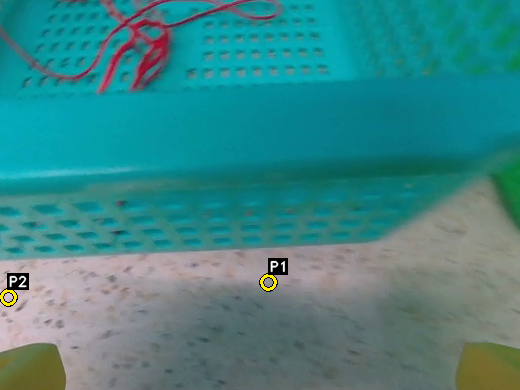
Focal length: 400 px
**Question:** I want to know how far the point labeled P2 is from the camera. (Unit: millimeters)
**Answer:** 149

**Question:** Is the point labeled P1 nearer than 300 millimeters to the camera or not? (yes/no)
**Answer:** Yes

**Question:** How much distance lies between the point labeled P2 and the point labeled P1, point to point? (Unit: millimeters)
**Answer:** 101

